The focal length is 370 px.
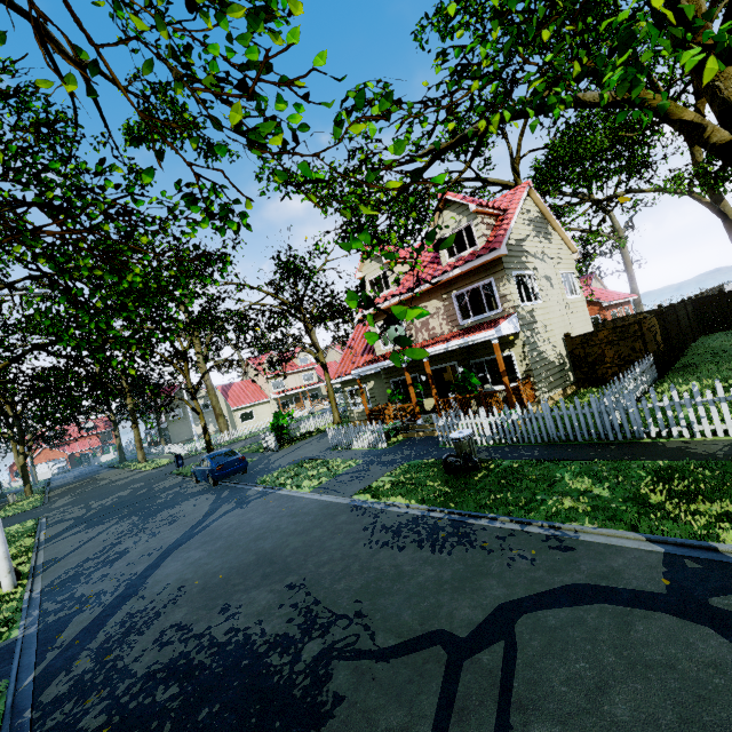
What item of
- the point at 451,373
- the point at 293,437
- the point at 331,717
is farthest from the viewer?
the point at 293,437

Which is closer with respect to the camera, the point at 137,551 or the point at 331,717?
the point at 331,717

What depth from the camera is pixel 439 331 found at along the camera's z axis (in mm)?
16609

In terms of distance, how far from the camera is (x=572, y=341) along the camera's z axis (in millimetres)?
15969

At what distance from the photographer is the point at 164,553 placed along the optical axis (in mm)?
10055

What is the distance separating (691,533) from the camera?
5121 millimetres

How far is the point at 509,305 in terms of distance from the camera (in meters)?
14.1

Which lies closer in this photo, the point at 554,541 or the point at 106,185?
the point at 106,185

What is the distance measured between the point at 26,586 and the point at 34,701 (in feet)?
22.9

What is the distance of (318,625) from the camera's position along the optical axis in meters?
5.27

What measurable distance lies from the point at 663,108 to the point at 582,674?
4925mm

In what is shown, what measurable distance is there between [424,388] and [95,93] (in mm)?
16309

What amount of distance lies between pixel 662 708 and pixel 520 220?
53.4 ft

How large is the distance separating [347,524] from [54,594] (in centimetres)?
770

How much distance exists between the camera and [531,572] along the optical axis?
17.0 ft

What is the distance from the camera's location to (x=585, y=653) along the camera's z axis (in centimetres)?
372

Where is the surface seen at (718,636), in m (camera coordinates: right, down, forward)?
(3.40, 2.61, 3.53)

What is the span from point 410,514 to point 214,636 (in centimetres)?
437

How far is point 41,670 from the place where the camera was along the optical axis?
604 cm

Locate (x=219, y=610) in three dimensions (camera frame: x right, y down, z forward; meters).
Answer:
(-2.56, 4.26, 6.38)

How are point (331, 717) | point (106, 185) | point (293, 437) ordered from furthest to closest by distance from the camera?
point (293, 437) → point (106, 185) → point (331, 717)

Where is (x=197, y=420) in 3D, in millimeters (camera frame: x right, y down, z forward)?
(-27800, 8953, 60312)
